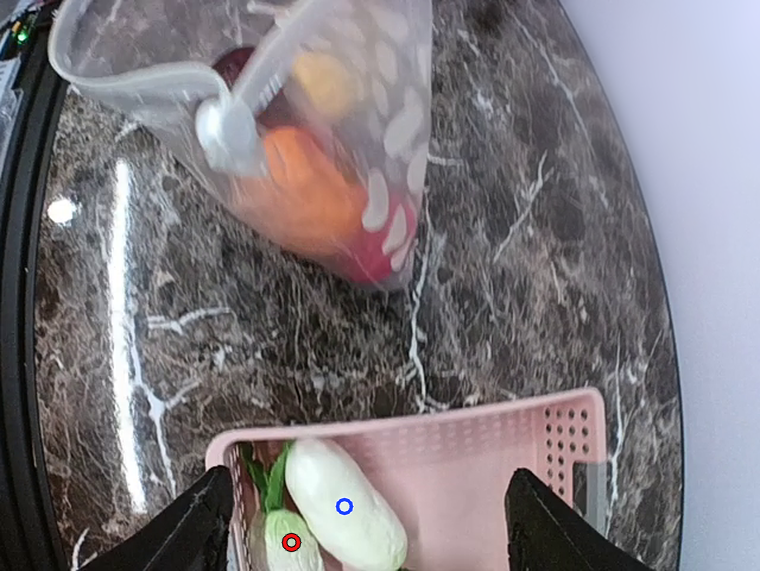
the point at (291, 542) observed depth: 24.0 centimetres.
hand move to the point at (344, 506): Left: 1.7 centimetres; down: 15.8 centimetres; forward: 10.1 centimetres.
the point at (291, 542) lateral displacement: Left: 5.4 centimetres.
